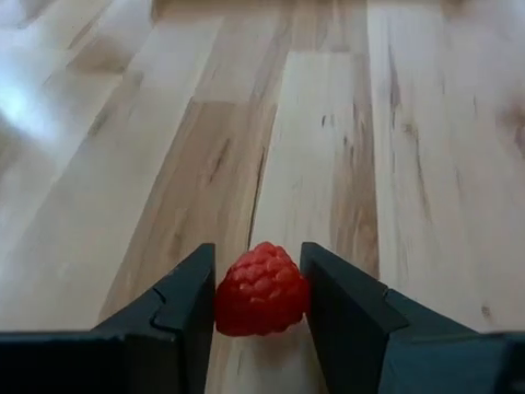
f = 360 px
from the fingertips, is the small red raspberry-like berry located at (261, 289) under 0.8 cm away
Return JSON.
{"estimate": false}
